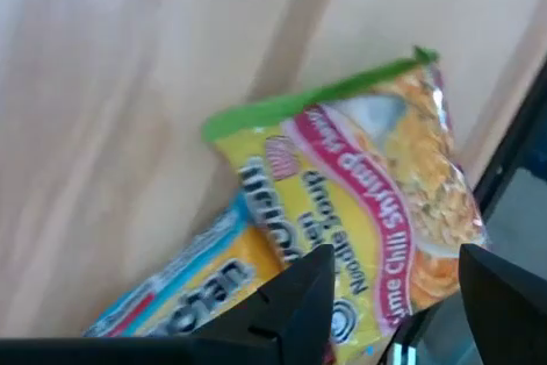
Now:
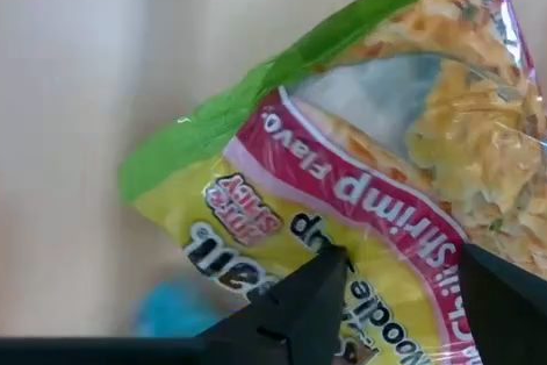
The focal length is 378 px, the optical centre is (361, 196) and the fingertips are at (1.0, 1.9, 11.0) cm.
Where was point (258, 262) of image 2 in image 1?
[278, 192]
